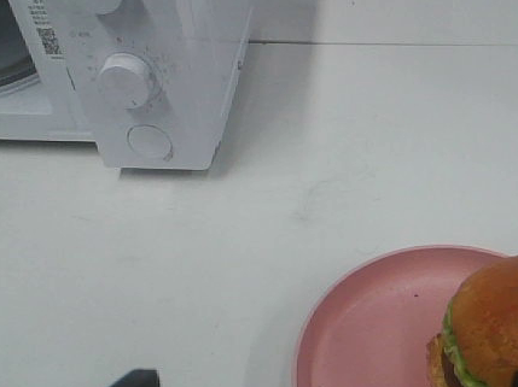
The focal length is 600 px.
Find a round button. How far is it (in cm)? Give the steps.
Pixel: (150, 141)
Endpoints: (128, 142), (170, 142)
Span in the image = 170 - 128 = 42 px
Physical span ≈ 3.6 cm
Distance from the camera = focal length * physical span / span in the image = 600 * 3.6 / 42 = 51.4 cm
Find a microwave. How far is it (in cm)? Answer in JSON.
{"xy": [128, 71], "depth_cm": 43.8}
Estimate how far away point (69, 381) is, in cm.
40.5
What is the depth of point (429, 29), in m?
0.721
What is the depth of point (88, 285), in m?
0.461
